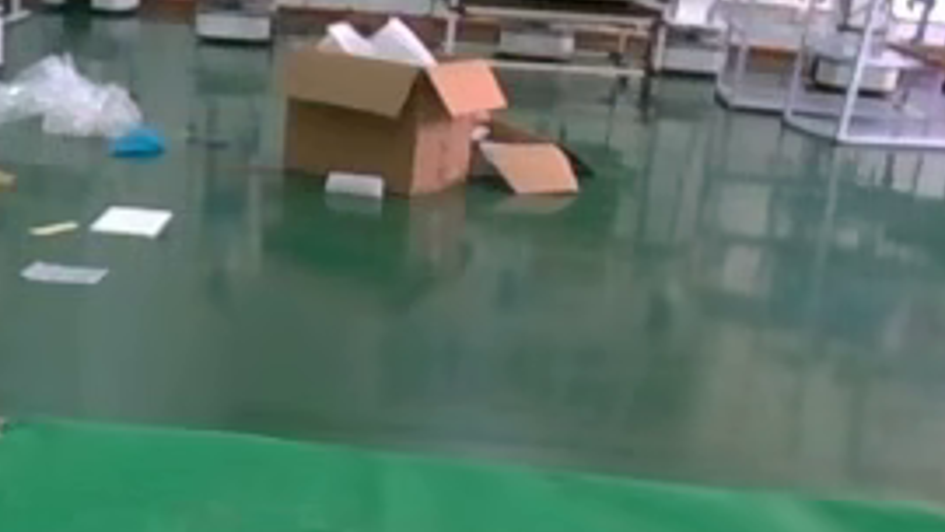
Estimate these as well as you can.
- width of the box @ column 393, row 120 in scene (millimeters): 342
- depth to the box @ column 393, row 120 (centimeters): 399.5
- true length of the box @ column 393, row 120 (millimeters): 573
